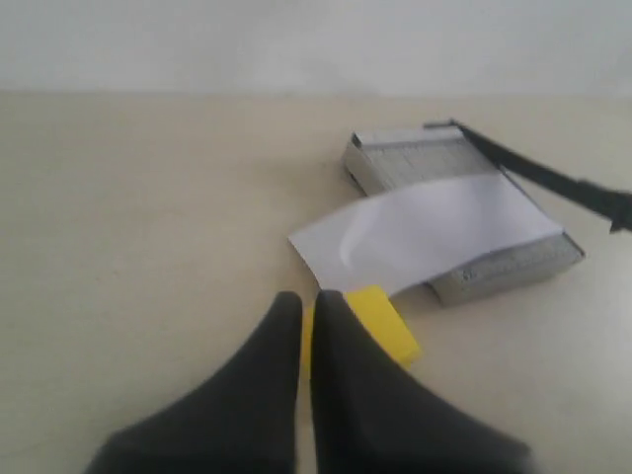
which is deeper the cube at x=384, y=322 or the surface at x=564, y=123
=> the surface at x=564, y=123
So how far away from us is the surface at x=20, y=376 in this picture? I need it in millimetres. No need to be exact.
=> around 312 mm
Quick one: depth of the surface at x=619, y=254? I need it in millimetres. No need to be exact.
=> around 592 mm
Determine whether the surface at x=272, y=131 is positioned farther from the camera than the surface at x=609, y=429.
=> yes
